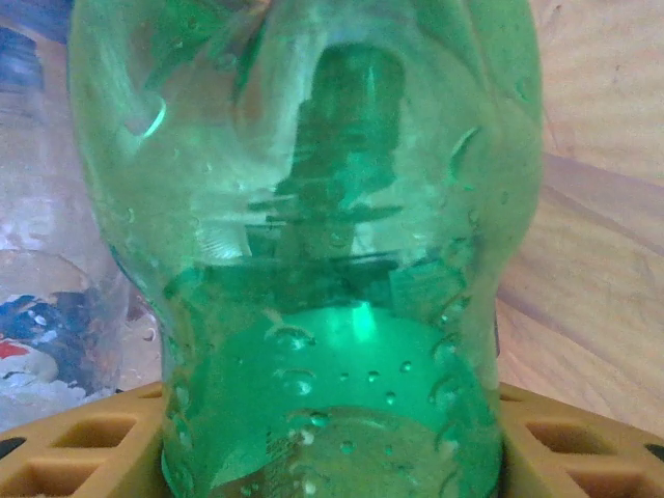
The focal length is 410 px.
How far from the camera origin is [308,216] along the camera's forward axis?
54 mm

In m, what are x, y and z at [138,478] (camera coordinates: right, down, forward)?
(-0.029, 0.035, 0.061)

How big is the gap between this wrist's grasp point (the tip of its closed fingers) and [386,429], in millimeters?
45

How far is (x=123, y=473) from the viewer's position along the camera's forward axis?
57 mm

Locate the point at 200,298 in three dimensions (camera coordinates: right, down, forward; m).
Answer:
(-0.018, 0.007, 0.057)

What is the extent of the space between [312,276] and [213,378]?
0.064ft

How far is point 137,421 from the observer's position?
0.230 feet

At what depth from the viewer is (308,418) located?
1.99 inches

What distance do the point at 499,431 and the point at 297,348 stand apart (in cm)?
3.8

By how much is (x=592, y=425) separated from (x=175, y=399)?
68 mm

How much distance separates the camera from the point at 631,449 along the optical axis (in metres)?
0.061

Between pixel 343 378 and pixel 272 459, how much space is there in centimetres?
1.4

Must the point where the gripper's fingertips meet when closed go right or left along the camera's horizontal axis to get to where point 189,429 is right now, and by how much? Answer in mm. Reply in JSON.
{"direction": "left", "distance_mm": 20}

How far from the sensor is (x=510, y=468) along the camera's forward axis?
0.210ft

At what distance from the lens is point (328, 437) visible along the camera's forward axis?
0.050 meters

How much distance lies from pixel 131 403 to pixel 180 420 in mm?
24

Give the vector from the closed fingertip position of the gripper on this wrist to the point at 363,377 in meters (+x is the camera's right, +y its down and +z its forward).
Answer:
(0.004, -0.017, -0.042)

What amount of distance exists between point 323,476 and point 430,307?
0.084 feet

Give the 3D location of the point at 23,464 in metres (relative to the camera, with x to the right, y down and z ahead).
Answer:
(-0.044, 0.031, 0.058)

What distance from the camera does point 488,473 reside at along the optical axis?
0.058 metres

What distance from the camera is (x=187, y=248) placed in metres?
0.058
